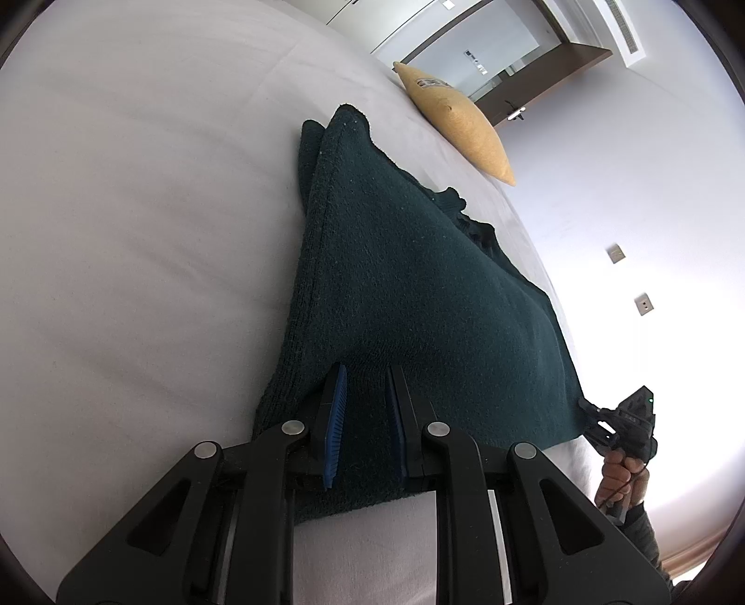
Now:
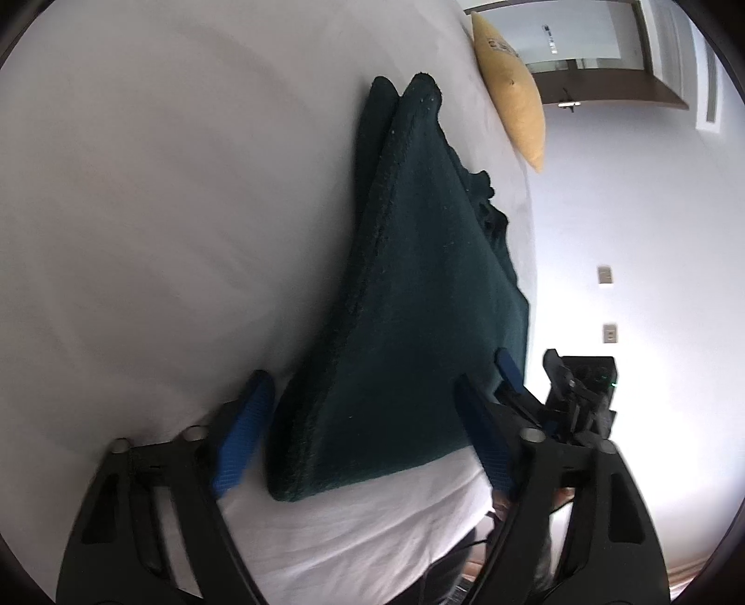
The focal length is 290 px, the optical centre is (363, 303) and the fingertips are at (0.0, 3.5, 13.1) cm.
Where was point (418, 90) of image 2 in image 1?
[340, 117]
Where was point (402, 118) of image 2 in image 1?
[327, 141]
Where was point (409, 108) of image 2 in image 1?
[334, 132]
